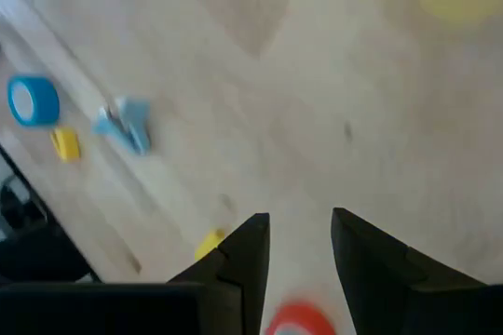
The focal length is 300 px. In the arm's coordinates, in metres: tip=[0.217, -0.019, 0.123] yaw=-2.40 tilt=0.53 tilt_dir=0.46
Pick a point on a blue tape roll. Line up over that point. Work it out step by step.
Blue tape roll: pixel (33, 102)
Going straight down, the gripper lands at: (370, 161)
Error right in the image ~ -0.383 m
Error up in the image ~ 0.042 m
Image right, in the arm's axes = (cos(yaw), sin(yaw)) = (cos(-2.40), sin(-2.40)) = (-0.737, -0.675)
Image up, in the arm's axes = (-sin(yaw), cos(yaw)) = (0.675, -0.737)
Move = error right * image right + error up * image up = -0.383 * (-0.737, -0.675) + 0.042 * (0.675, -0.737) = (0.311, 0.228) m
Goal = tip + move = (0.217, -0.019) + (0.311, 0.228) = (0.528, 0.209) m
Length of the move = sqrt(0.311**2 + 0.228**2) = 0.386 m
Lined up to begin with (within 0.02 m)? 0.386 >= 0.02, so no
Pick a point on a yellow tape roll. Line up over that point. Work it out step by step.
Yellow tape roll: pixel (65, 140)
Going straight down, the gripper lands at: (370, 161)
Error right in the image ~ -0.350 m
Error up in the image ~ -0.003 m
Image right, in the arm's axes = (cos(yaw), sin(yaw)) = (cos(-2.40), sin(-2.40)) = (-0.737, -0.675)
Image up, in the arm's axes = (-sin(yaw), cos(yaw)) = (0.675, -0.737)
Move = error right * image right + error up * image up = -0.350 * (-0.737, -0.675) + (-0.003) * (0.675, -0.737) = (0.256, 0.238) m
Goal = tip + move = (0.217, -0.019) + (0.256, 0.238) = (0.473, 0.219) m
Length of the move = sqrt(0.256**2 + 0.238**2) = 0.350 m
Lined up to begin with (within 0.02 m)? 0.350 >= 0.02, so no
